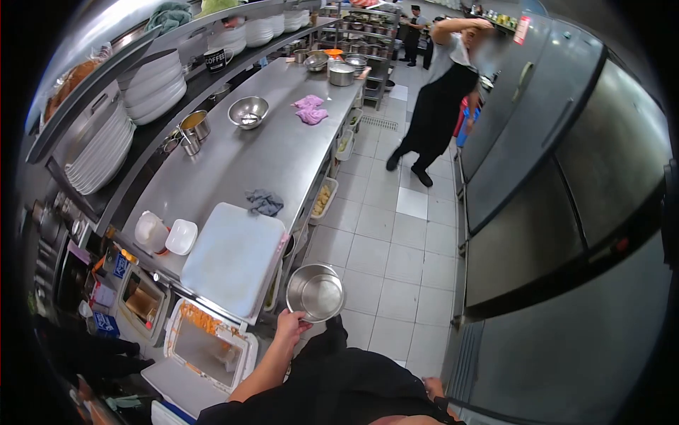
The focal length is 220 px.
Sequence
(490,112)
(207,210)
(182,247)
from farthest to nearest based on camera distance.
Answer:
(490,112)
(207,210)
(182,247)

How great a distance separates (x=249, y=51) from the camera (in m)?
0.722

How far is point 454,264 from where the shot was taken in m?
1.799

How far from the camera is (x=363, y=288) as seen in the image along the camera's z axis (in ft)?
5.395

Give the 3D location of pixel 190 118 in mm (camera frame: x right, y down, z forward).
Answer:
(-1066, -651, 1077)

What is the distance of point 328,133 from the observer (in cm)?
118.2

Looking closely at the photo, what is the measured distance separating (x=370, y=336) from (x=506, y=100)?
216.9cm

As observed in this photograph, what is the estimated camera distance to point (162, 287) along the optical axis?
780mm

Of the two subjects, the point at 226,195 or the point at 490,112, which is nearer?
the point at 226,195

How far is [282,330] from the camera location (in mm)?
481

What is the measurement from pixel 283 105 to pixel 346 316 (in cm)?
155.9

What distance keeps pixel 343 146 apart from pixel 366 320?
1.517 meters

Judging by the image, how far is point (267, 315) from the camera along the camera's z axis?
2.933 feet

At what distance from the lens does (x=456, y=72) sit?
3.706ft

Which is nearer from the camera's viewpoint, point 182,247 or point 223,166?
point 182,247

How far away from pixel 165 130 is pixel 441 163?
8.686ft

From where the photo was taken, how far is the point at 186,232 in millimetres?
719

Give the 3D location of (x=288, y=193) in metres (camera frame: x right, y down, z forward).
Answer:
(-0.261, -0.096, 0.931)

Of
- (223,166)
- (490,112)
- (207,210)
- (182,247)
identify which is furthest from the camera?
(490,112)

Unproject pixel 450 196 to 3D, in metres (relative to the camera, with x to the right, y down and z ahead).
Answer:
(1.108, -0.200, 2.165)

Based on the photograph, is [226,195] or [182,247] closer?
[182,247]

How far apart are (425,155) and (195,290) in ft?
6.918

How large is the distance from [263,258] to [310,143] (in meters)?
0.680
